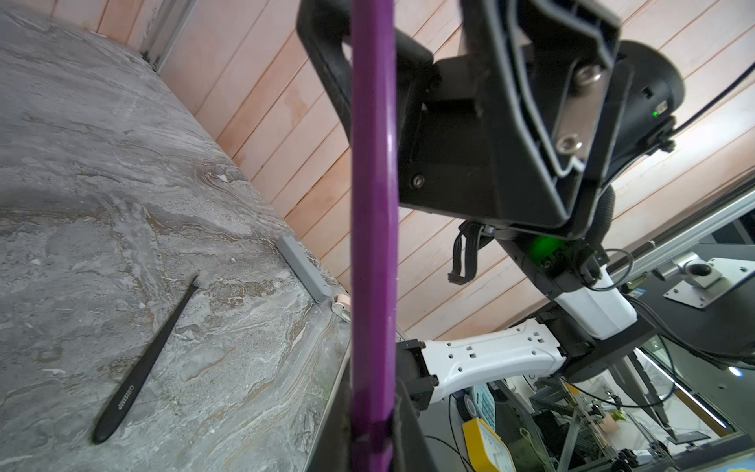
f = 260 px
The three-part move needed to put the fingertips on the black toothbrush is 21.1 centimeters left, 12.6 centimeters down and 8.3 centimeters forward.
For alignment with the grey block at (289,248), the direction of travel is left.
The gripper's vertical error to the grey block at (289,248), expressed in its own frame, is 15.2 centimeters down.
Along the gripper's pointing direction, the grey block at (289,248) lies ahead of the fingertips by 38.4 centimeters.
